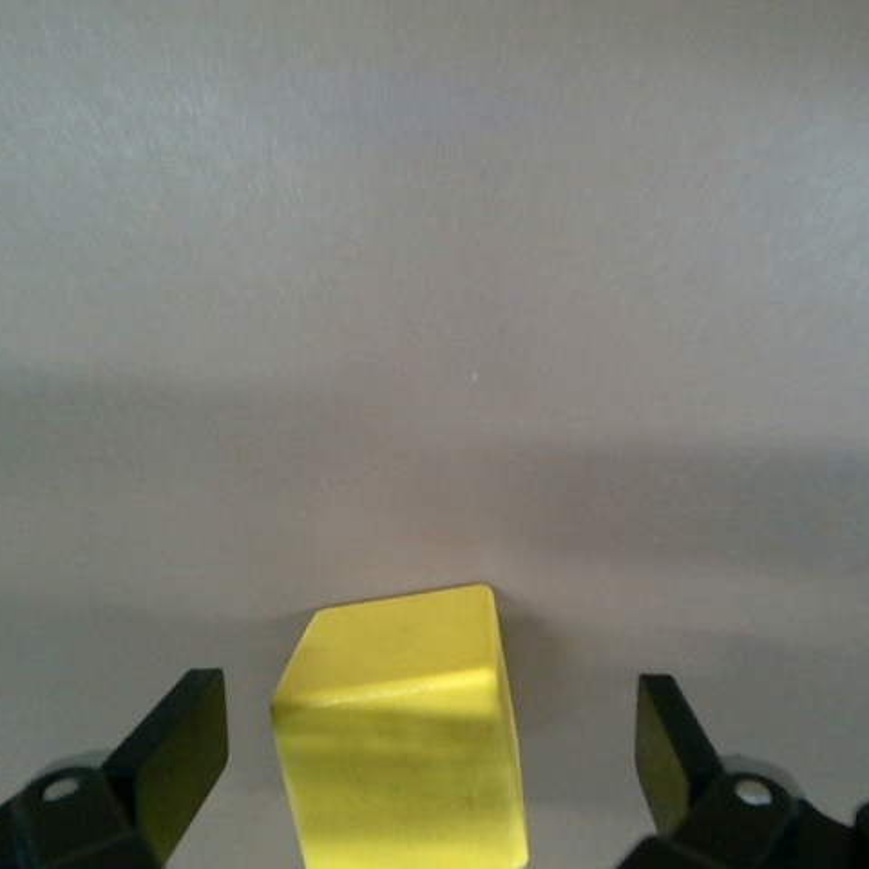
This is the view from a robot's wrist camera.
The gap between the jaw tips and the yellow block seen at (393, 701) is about 1.7 centimetres.
